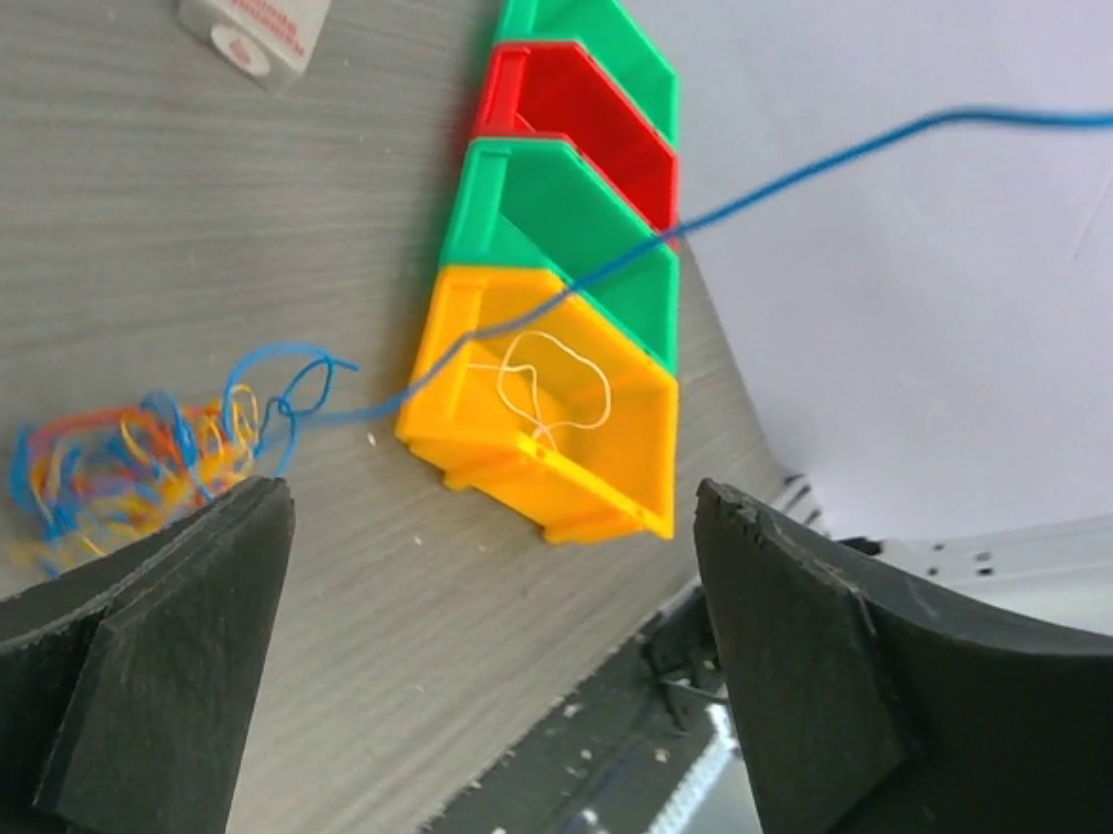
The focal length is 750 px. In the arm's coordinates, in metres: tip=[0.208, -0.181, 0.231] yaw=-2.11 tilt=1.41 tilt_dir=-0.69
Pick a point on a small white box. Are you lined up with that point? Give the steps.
Small white box: pixel (255, 2)
Where the gripper would land if lowered vertically: (102, 637)
Offset right in the image ≈ -0.010 m (measured in the arm's xy plane; from this camera angle, the point appears right of the landing spot)
Offset up in the image ≈ 0.334 m
Image right, in the arm's axes = (cos(yaw), sin(yaw)) = (cos(-2.11), sin(-2.11)) = (-0.513, -0.858)
Image up, in the arm's axes = (-sin(yaw), cos(yaw)) = (0.858, -0.513)
Move = offset right * image right + offset up * image up = -0.010 * (-0.513, -0.858) + 0.334 * (0.858, -0.513) = (0.292, -0.163) m
New position = tip + move = (0.208, -0.181) + (0.292, -0.163) = (0.500, -0.344) m
Length of the move = sqrt(0.292^2 + (-0.163)^2) = 0.334 m
Lined up (within 0.02 m)? 0.334 >= 0.02, so no
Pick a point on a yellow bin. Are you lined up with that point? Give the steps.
Yellow bin: pixel (579, 431)
Where the gripper would land if lowered vertically: (102, 637)
Offset right in the image ≈ 0.286 m
Offset up in the image ≈ 0.178 m
Image right, in the arm's axes = (cos(yaw), sin(yaw)) = (cos(-2.11), sin(-2.11)) = (-0.513, -0.858)
Image up, in the arm's axes = (-sin(yaw), cos(yaw)) = (0.858, -0.513)
Move = offset right * image right + offset up * image up = 0.286 * (-0.513, -0.858) + 0.178 * (0.858, -0.513) = (0.006, -0.337) m
New position = tip + move = (0.208, -0.181) + (0.006, -0.337) = (0.214, -0.518) m
Length of the move = sqrt(0.006^2 + (-0.337)^2) = 0.337 m
Lined up (within 0.02 m)? 0.337 >= 0.02, so no
